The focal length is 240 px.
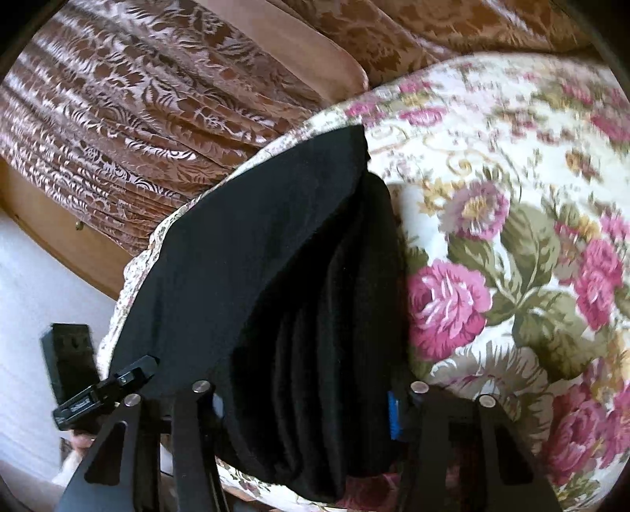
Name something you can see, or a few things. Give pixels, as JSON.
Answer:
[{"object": "pants", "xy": [275, 276]}]

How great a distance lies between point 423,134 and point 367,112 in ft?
0.464

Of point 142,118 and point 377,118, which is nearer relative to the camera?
point 377,118

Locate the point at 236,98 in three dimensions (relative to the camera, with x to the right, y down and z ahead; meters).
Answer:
(-0.168, -0.401, 0.425)

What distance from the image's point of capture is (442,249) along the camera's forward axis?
13.3cm

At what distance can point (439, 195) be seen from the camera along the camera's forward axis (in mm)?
157

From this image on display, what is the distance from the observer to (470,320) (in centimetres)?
10.0

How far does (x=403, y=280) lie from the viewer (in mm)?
140

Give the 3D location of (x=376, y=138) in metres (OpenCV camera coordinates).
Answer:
(0.080, -0.164, 0.252)

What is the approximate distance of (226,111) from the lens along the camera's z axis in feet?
1.465

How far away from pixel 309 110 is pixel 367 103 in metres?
0.175

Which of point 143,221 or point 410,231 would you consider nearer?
point 410,231

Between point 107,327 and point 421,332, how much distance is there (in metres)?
2.064

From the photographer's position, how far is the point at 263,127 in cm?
50.0

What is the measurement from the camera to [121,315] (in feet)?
2.198

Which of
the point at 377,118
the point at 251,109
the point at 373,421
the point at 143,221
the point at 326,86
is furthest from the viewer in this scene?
the point at 143,221

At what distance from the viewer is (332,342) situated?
10.2cm

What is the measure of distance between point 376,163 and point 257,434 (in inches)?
9.75
